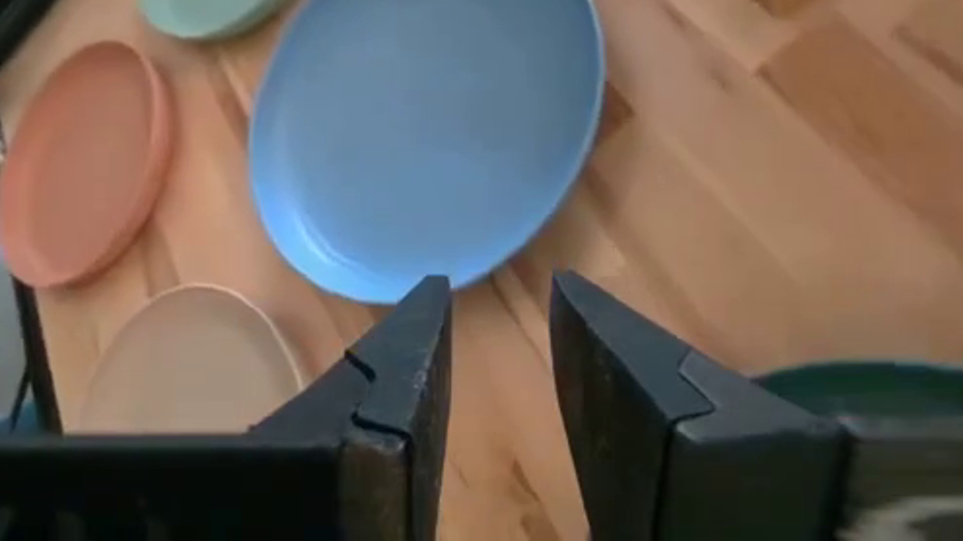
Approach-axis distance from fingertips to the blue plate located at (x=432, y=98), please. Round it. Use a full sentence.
In the gripper's forward direction, the gap from the tips to the blue plate located at (x=432, y=98) measures 23 cm.
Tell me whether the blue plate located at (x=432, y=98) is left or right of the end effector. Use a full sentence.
Relative to the end effector, the blue plate located at (x=432, y=98) falls on the left.
